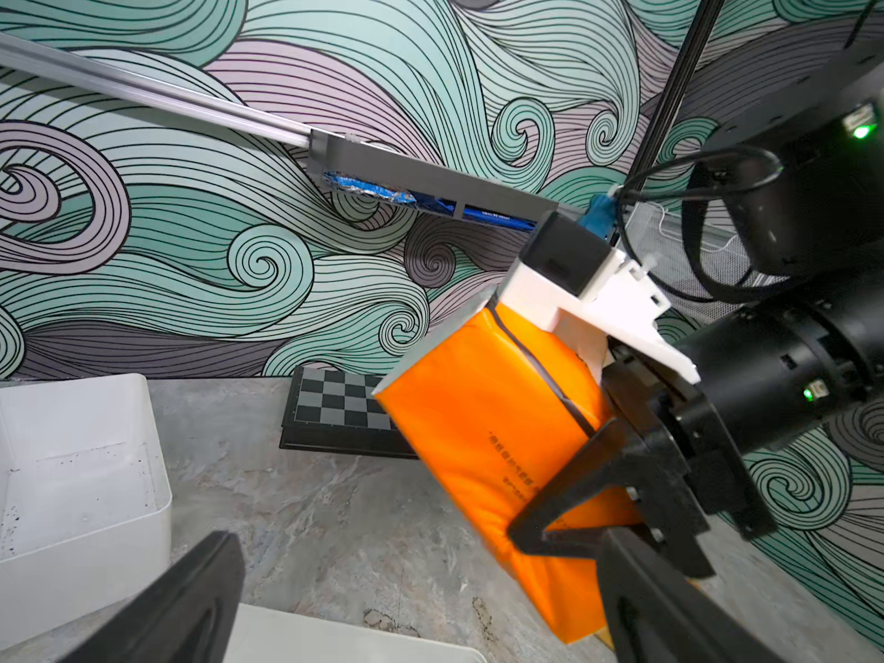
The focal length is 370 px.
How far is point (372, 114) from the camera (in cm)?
58.6
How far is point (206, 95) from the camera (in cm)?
48.0
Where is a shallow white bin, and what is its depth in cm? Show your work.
Location: (36, 505)
Edge pixels: (24, 386), (75, 618)
Size in pixels = sqrt((75 - 24)^2 + (618 - 386)^2) = 238 px
True size: about 23.1 cm
Depth = focal length * true size / size in pixels = 370 * 23.1 / 238 = 35.9 cm
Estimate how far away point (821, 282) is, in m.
0.159
